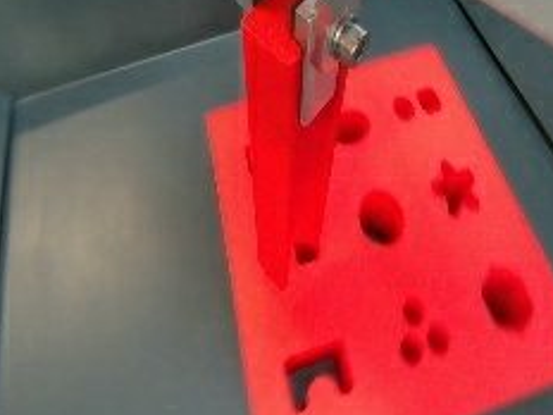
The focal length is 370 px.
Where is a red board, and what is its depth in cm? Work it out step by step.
Position in the image: (427, 304)
Edge pixels: (236, 303), (521, 215)
Span in the image = sqrt((521 - 236)^2 + (303 - 215)^2) = 298 px
Actual span ≈ 22.6 cm
Depth = focal length * actual span / span in the image = 370 * 22.6 / 298 = 28.1 cm
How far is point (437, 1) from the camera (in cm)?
46.0
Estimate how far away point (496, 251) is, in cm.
27.7
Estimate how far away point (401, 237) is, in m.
0.28
